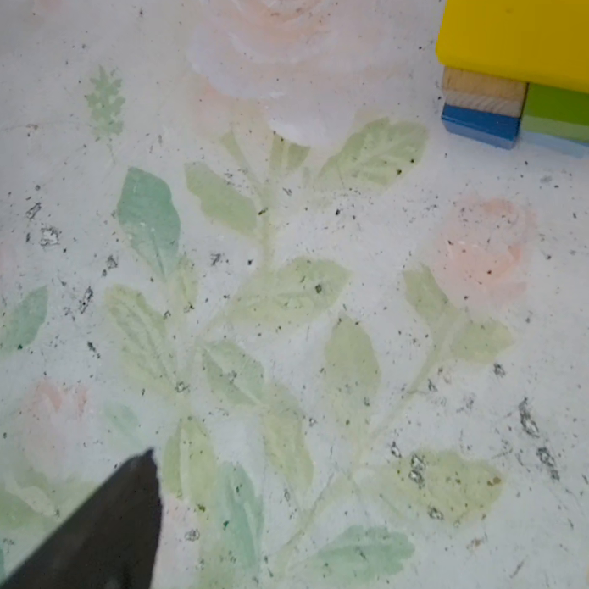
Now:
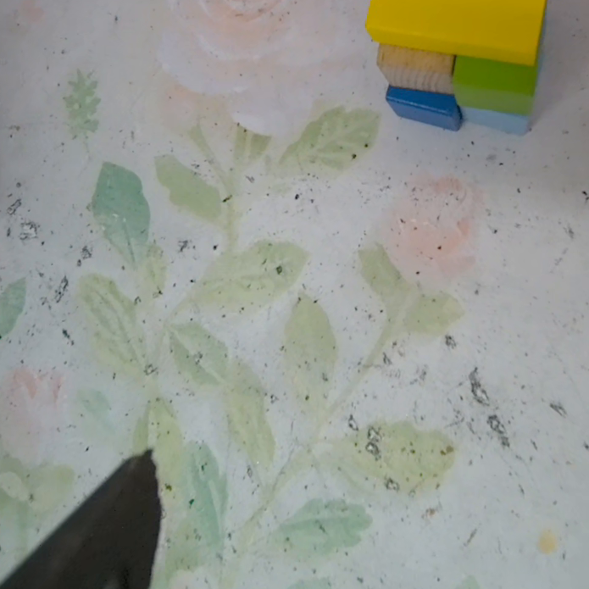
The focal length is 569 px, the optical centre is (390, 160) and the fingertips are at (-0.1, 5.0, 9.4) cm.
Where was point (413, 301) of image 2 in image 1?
[460, 327]
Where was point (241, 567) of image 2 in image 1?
out of view
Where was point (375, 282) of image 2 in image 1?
[421, 305]
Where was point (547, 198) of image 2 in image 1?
out of view
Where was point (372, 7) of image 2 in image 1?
[443, 28]
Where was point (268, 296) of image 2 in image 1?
[307, 315]
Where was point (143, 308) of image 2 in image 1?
[173, 322]
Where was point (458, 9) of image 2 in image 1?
[538, 36]
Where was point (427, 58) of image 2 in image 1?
[498, 84]
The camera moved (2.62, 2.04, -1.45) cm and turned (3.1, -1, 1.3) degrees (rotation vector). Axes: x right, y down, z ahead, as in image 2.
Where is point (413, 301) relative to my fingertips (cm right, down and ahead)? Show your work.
Same point in image 1: (460, 327)
Lens distortion: small
Without the rotation = (460, 327) rotated by (-3.1, 1, -1.3) degrees = (476, 360)
Shift in x = 476 − 413 = 63 px
Pixels from centre = 476 − 390 = 86 px
Depth = (focal length × move right − pixels from centre × move ahead) / shift = (569 × 2.62 − 86 × (-1.45)) / 63 = (1490.78 − (-124.7)) / 63 = 1615.48 / 63 = 25.6 cm
Right of the camera ≈ 1.0 cm
Down from the camera ≈ 5.9 cm
From the fingertips = (right, down, depth) − fingertips = (1.0, 5.9, 25.6) − (-0.1, 5.0, 9.4) = (1.1, 0.9, 16.2) cm
Between the fingers? no
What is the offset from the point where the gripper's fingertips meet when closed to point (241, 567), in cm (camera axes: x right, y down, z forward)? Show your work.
Same point in image 1: out of view, so can't triangulate
Depth ≈ 25.6 cm
Right of the camera ≈ -6.7 cm
Down from the camera ≈ 17.0 cm
From the fingertips = (right, down, depth) − fingertips = (-6.7, 17.0, 25.6) − (-0.1, 5.0, 9.4) = (-6.6, 12.0, 16.2) cm
Between the fingers? no
